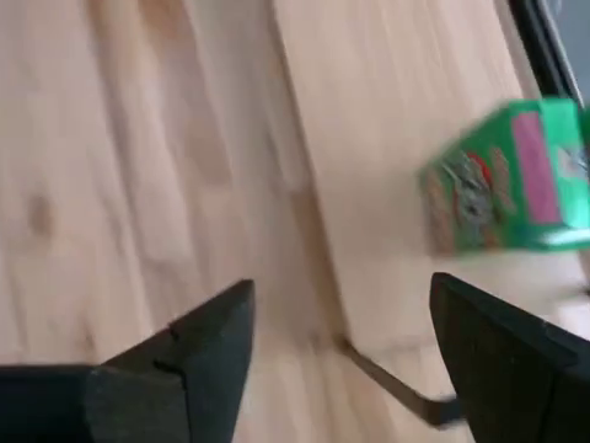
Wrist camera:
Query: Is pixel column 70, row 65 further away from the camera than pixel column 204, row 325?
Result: yes
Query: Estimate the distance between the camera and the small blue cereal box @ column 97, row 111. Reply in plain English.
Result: I'd need a view that shows the small blue cereal box, and this one doesn't.
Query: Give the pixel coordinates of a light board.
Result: column 401, row 185
